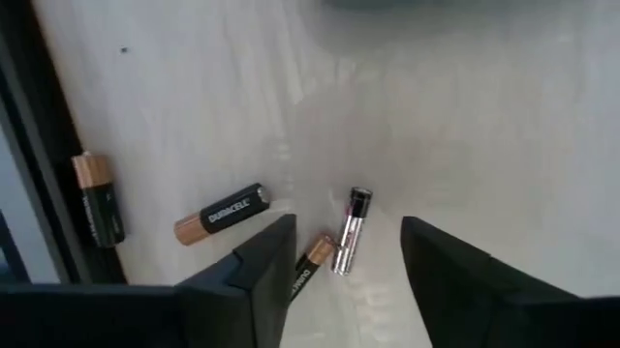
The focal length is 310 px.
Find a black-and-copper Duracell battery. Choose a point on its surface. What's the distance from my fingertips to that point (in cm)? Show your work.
Where the fingertips would meet: at (341, 232), depth ≈ 11.0 cm
Black-and-copper Duracell battery: at (246, 202), depth ≈ 14.7 cm
Forward = object depth - fingertip depth = 14.7 - 11.0 = 3.7 cm
Right of the fingertips ≈ -4.1 cm
Down from the fingertips ≈ -0.7 cm
Total distance = √(forward² + right² + down²) = √(3.7² + (-4.1)² + (-0.7)²) = 5.6 cm
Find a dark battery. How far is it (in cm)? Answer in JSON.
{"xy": [320, 251], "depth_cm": 14.8}
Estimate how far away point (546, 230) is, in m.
0.14
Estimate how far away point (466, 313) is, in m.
0.07
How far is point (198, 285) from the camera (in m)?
0.06
